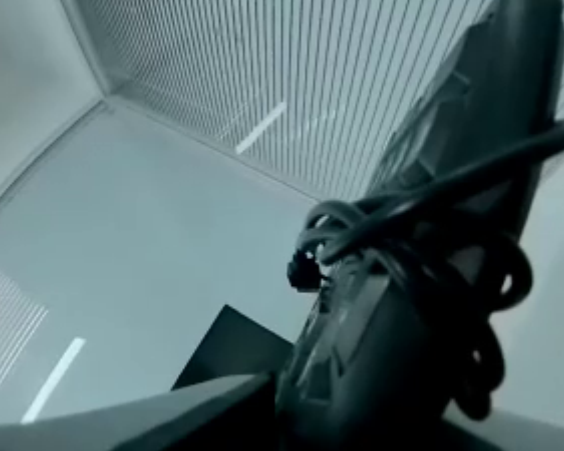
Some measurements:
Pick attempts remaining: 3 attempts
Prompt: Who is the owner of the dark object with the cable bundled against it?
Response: The photo cannot show that.

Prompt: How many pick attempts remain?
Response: There are 3 attempts remaining.

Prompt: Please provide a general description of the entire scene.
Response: The image has a cool, teal tint and shows pale surfaces meeting at a corner in the upper left. On the right, a long dark object extends upward with a looped black cable bundled against it. A dark angular shape is visible near the bottom, and bright streaks appear on the surfaces behind.

Prompt: I'd like the distance from the camera to point 271,23. Roughly is fine. Tell me briefly.
Response: Close to 0.65 meters.

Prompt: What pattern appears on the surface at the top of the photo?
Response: Narrow parallel lines

Prompt: Give me the range from the camera to the point @ 468,139. Roughly is fine. Tell me briefly.
Response: Close to 0.07 meters.

